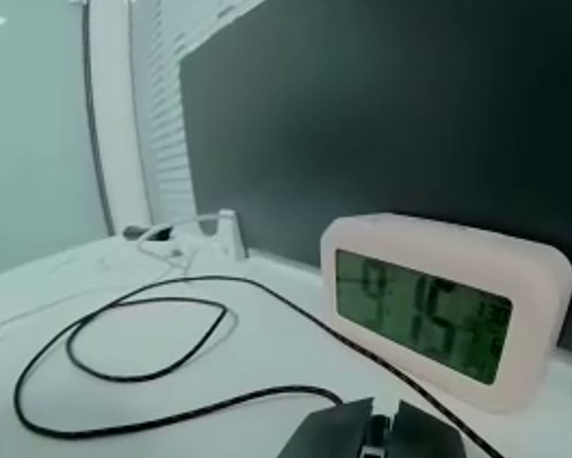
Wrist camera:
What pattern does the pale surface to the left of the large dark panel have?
Horizontal slats or stripes
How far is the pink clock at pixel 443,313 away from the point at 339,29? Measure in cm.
around 20.4 cm
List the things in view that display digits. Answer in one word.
Clock
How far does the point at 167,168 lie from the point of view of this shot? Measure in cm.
around 68.8 cm
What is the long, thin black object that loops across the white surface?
It is a black cable.
